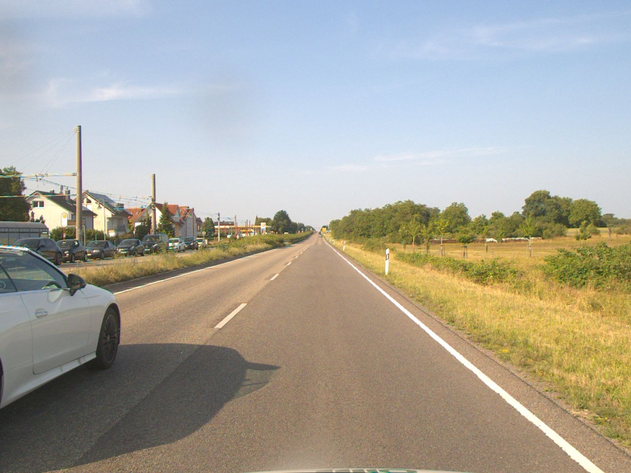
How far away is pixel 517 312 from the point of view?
13.9m

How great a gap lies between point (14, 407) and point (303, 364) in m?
3.66

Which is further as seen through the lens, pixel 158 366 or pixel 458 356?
pixel 458 356

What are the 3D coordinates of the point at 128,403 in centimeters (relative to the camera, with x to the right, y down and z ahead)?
(-177, 151, 610)

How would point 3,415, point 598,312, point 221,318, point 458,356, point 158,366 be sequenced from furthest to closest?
point 598,312 → point 221,318 → point 458,356 → point 158,366 → point 3,415

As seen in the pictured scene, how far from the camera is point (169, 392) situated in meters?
6.53

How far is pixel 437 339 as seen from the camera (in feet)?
33.2

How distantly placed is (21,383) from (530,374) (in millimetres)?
5620

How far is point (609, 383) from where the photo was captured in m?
7.08

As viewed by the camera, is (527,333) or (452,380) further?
(527,333)

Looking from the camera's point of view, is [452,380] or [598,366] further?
[598,366]

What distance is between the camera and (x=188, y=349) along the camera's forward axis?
9.02 meters

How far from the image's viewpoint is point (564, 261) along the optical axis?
1105 inches

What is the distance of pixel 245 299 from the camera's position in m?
16.7

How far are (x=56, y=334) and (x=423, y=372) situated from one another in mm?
4137

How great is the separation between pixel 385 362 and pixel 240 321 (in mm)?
4621

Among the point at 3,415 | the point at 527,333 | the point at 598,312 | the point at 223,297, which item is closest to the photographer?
the point at 3,415

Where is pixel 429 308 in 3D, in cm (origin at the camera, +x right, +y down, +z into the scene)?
(273, 164, 1518)

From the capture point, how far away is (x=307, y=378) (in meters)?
7.24

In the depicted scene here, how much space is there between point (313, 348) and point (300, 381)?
2.09m

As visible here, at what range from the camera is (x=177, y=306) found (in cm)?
1493

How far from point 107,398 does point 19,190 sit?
67160 mm

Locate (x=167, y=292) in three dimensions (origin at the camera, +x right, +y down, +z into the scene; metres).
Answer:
(-4.31, 1.55, 18.64)
